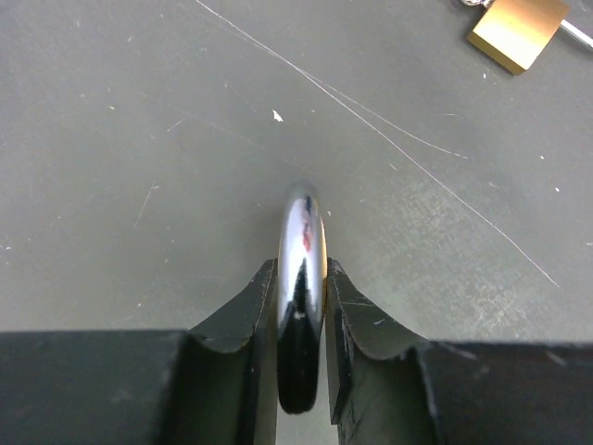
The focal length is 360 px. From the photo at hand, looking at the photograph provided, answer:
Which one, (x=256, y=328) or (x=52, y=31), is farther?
(x=52, y=31)

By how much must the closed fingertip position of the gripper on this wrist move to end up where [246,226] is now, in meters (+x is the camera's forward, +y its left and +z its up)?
(0.017, 0.026, 0.018)

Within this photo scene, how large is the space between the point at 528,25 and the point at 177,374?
0.667 feet

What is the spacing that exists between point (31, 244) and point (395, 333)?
170mm

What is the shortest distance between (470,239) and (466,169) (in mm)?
33

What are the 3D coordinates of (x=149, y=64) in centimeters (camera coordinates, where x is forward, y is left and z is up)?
(17.2, 7.3, 7.6)

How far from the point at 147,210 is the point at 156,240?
1.4 cm

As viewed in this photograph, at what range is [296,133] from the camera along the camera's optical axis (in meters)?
0.170

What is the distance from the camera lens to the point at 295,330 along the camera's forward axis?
100 millimetres

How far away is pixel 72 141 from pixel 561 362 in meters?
0.196

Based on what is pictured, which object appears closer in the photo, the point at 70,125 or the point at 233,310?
the point at 233,310

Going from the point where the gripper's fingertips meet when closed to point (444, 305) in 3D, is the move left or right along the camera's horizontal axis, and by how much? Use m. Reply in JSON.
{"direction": "right", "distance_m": 0.064}

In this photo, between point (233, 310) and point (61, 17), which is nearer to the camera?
point (233, 310)

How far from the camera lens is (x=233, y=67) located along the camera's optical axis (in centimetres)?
17.2

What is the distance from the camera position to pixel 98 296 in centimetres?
16.4

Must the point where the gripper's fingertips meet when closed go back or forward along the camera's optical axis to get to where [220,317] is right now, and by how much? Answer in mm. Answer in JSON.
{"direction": "back", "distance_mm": 61}

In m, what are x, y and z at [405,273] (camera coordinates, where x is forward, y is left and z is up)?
(0.166, -0.048, -0.023)

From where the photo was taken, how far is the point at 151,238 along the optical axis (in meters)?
0.166

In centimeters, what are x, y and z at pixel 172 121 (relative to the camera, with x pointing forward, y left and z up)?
(17.0, 6.1, 4.8)

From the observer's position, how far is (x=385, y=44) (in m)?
0.174

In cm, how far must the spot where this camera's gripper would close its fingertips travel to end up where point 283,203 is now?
3.5

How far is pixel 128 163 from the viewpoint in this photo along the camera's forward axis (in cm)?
16.8

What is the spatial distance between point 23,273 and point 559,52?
274 mm

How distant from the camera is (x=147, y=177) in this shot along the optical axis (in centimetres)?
16.8

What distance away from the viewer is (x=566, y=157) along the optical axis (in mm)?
170
